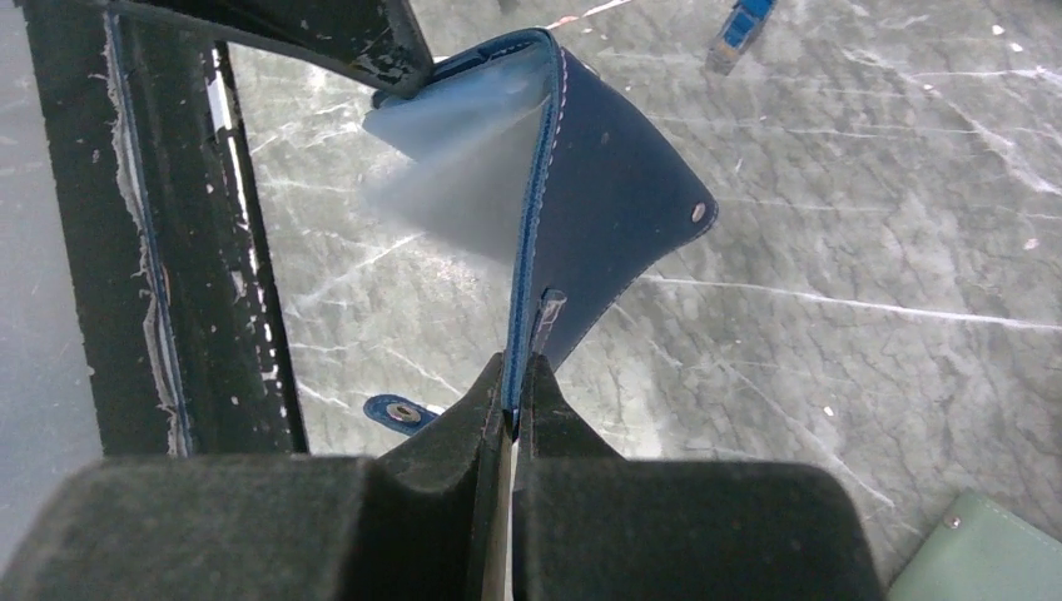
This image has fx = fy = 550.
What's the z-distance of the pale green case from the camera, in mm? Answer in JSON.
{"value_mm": 210}

